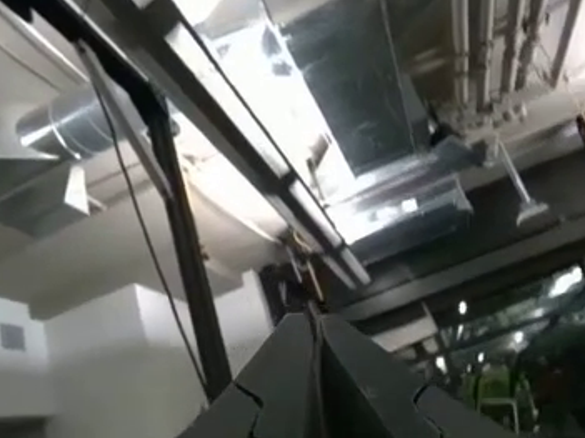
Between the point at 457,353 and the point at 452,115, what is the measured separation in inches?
89.78

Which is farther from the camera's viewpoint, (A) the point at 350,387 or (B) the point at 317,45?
(B) the point at 317,45

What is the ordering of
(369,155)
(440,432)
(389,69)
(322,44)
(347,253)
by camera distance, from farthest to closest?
(347,253) > (369,155) > (389,69) > (322,44) > (440,432)

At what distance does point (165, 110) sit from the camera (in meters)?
1.06

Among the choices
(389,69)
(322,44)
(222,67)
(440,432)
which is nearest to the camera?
(440,432)

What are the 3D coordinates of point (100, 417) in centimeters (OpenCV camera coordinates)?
(-172.0, 177.8, 470.8)

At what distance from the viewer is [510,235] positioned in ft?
16.24

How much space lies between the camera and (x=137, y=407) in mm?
4638

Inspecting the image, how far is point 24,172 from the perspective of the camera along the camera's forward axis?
2.40 metres

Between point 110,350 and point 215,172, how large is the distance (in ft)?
7.50

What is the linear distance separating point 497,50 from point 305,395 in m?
3.52

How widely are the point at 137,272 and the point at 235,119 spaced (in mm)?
3174

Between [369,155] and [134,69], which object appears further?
[369,155]

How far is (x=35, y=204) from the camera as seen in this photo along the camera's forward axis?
2682mm

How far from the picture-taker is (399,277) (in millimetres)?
5196

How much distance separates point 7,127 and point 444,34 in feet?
7.33

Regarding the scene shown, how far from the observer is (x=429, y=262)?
16.857 ft

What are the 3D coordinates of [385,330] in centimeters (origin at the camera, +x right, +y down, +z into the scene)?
(88.9, 107.1, 518.4)

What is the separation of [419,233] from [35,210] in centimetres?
328.7

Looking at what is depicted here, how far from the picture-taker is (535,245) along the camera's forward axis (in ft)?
15.81

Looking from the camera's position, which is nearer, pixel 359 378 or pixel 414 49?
pixel 359 378

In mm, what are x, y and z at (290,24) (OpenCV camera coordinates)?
(-8, -735, 2079)

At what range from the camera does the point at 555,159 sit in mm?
4959
